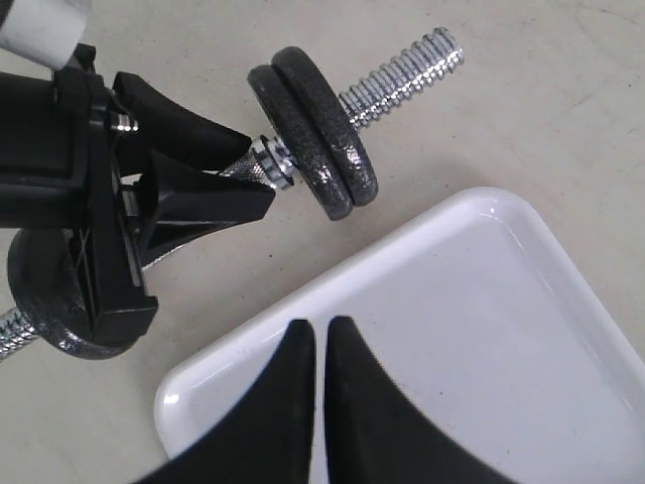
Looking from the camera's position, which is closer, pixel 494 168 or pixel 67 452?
pixel 494 168

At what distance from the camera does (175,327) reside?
0.332m

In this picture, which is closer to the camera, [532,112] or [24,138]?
[24,138]

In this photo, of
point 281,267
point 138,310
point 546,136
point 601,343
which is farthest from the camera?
point 281,267

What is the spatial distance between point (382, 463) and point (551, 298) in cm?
24.3

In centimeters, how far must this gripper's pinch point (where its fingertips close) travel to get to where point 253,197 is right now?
10.6

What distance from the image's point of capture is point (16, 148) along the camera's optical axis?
169mm

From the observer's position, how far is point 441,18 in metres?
0.311

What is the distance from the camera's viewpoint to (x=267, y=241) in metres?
0.323

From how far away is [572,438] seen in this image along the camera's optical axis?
0.265m

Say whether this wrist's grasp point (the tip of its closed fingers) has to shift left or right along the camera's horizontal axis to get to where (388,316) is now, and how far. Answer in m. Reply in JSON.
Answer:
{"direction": "right", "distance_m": 0.041}

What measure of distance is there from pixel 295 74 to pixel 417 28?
15.0 cm

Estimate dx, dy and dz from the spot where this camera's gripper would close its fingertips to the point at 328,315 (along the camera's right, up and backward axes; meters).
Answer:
(0.005, -0.026, -0.185)

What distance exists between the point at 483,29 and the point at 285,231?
0.568ft

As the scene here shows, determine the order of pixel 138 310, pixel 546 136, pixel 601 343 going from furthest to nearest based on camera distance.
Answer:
pixel 546 136 → pixel 601 343 → pixel 138 310

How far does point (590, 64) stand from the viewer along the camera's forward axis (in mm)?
286

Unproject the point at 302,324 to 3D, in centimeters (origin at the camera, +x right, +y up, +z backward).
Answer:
(-0.4, -2.3, -11.0)

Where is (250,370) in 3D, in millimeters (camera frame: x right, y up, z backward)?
(-44, -94, -313)

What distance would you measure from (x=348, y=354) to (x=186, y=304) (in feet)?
0.840

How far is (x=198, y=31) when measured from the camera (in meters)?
0.355

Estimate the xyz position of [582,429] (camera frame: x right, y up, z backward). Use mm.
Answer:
(138, -110, -264)

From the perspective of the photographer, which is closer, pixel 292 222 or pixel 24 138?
pixel 24 138

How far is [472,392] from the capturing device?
28.0 centimetres

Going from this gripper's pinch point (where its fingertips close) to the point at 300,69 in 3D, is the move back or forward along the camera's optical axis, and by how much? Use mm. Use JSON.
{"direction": "forward", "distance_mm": 79}

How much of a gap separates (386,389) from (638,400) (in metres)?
0.238

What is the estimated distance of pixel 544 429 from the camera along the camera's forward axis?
269 millimetres

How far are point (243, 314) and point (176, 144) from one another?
13.5cm
